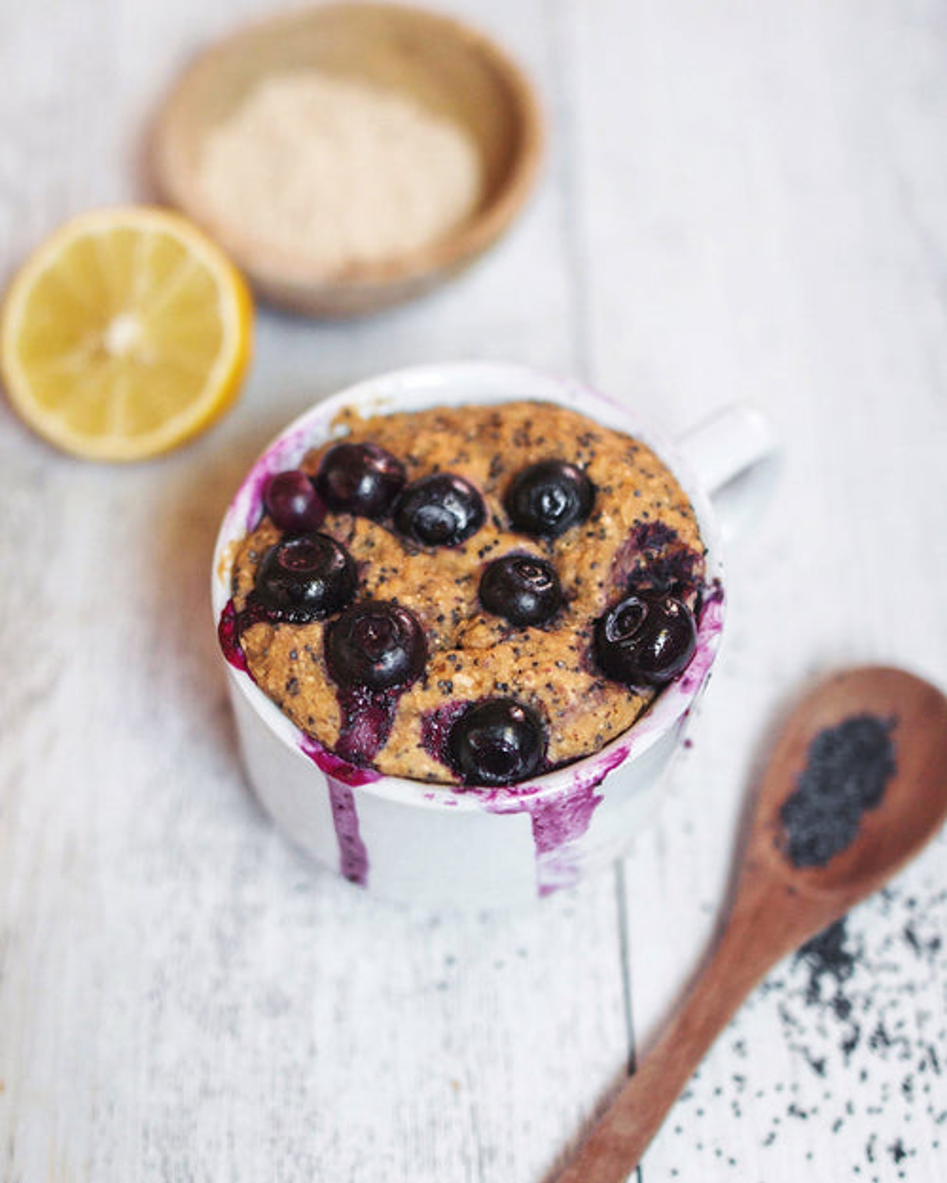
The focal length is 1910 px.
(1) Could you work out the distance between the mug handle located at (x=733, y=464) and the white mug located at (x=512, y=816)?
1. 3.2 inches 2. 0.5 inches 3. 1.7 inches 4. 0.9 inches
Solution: 1
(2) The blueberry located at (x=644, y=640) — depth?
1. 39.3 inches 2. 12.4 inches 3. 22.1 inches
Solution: 2
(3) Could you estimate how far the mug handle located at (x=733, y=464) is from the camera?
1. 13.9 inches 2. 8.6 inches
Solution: 1
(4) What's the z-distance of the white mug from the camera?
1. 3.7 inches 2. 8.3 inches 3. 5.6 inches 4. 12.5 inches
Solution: 4
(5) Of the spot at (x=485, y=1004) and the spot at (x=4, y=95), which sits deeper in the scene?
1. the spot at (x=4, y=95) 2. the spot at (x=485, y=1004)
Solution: 1
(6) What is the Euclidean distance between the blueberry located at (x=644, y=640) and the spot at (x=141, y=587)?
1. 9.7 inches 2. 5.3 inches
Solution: 2
